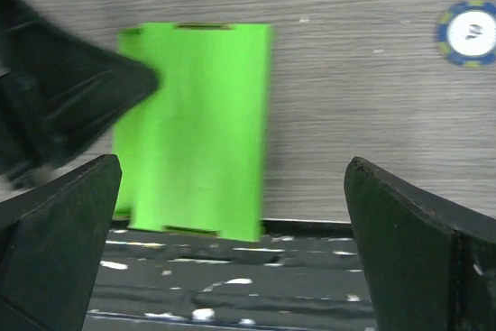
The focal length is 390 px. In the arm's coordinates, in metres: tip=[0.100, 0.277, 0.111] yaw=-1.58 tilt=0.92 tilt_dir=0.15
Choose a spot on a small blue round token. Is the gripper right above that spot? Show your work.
Small blue round token: pixel (473, 23)
Going straight down, the gripper lands at: (259, 153)
Offset right in the picture ≈ 0.125 m
Offset up in the picture ≈ 0.076 m
Picture right, in the arm's axes = (cos(yaw), sin(yaw)) = (cos(-1.58), sin(-1.58)) = (-0.009, -1.000)
Picture up, in the arm's axes = (-sin(yaw), cos(yaw)) = (1.000, -0.009)
Move = offset right × picture right + offset up × picture up = 0.125 × (-0.009, -1.000) + 0.076 × (1.000, -0.009) = (0.075, -0.126) m
Goal = tip + move = (0.100, 0.277) + (0.075, -0.126) = (0.175, 0.151) m
Distance to move = √(0.075² + (-0.126)²) = 0.147 m
Lined up (within 0.02 m)? 0.147 ≥ 0.02, so no
